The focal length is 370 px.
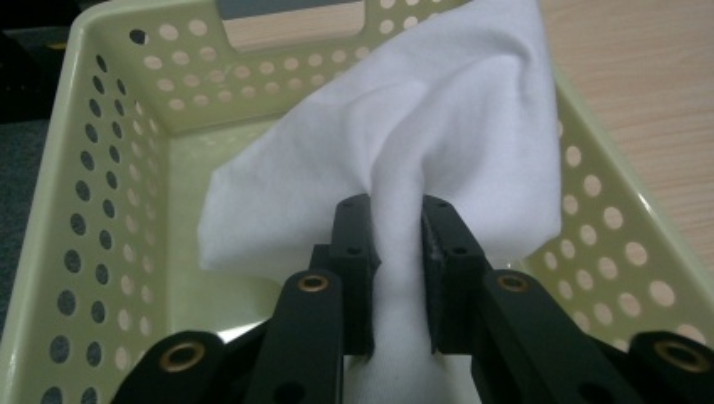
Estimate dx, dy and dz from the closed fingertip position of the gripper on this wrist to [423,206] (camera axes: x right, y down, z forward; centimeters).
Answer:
(0.8, -0.6, -1.5)

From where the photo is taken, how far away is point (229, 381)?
0.198 ft

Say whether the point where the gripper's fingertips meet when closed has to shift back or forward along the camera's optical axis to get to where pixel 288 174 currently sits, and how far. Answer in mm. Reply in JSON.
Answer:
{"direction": "forward", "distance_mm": 19}

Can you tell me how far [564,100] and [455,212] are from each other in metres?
0.100

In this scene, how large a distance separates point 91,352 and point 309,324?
0.116m

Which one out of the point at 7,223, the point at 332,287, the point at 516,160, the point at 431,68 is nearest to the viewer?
the point at 332,287

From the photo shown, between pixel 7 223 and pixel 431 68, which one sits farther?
pixel 7 223

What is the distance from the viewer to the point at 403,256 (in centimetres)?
9.0

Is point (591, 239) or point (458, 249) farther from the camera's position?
point (591, 239)

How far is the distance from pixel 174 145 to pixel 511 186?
21.1cm

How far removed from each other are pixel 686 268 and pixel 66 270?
0.678 ft

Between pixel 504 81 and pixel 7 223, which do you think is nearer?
pixel 504 81

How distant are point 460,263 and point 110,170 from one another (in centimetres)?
16.2

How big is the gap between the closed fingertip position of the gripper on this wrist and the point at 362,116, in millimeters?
40

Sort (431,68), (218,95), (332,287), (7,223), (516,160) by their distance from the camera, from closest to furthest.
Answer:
(332,287) < (516,160) < (431,68) < (218,95) < (7,223)

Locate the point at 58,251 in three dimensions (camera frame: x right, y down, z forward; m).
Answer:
(-0.102, 0.017, 0.123)

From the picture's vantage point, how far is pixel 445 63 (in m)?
0.142

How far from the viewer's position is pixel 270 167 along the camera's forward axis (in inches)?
5.45

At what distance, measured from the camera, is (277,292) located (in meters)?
0.193

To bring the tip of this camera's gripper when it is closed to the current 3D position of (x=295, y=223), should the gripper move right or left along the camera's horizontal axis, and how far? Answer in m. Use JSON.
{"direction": "left", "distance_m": 0.031}

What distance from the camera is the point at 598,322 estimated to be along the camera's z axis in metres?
0.156

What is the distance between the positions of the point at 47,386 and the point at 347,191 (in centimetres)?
10.7

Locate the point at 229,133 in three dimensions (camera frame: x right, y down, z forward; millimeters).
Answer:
(-85, -46, 244)

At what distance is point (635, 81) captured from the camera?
27.4cm

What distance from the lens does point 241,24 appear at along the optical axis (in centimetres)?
30.3

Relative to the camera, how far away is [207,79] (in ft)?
0.721

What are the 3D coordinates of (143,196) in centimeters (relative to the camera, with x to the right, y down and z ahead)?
(-11.1, -0.3, 18.9)
